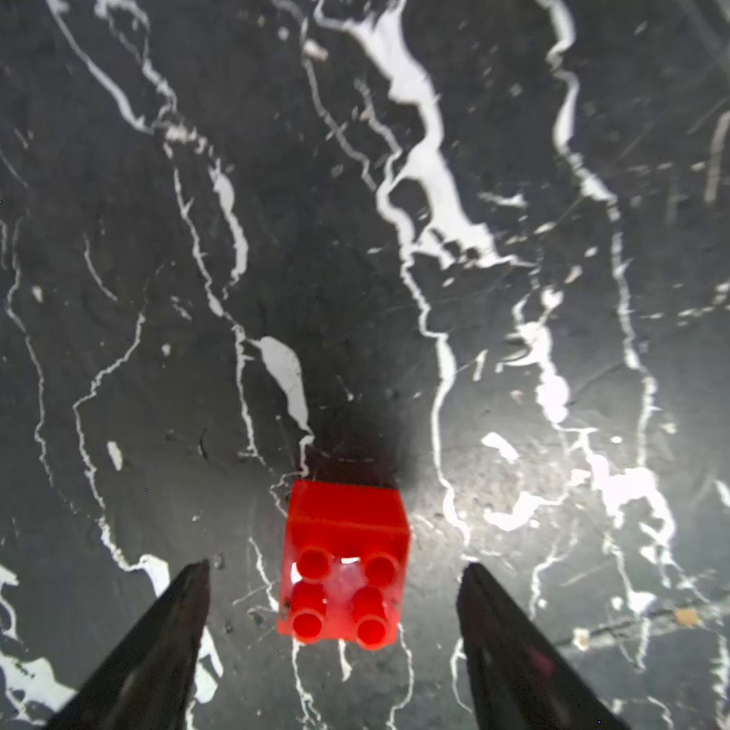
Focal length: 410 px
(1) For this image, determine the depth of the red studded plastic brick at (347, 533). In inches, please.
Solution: That's 4.0 in.
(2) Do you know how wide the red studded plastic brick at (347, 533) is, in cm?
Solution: roughly 3.1 cm
